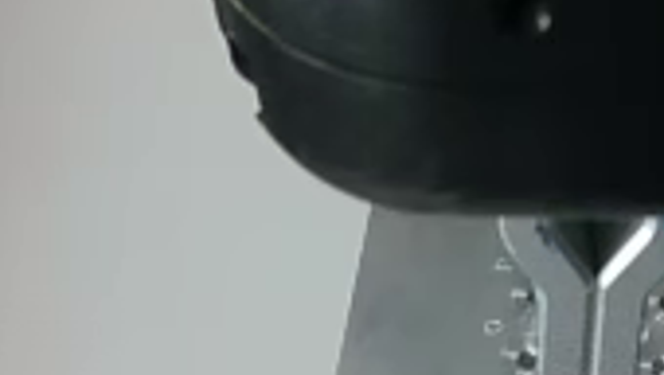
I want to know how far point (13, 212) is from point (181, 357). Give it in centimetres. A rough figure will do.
Roughly 32 centimetres in a straight line.
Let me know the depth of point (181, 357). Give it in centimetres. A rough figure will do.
Approximately 132 centimetres.
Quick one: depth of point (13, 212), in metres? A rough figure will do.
1.50 metres.
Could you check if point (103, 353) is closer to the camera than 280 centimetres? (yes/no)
Yes
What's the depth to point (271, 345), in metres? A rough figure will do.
1.28 metres from the camera.
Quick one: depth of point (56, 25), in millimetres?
1592 millimetres or so.
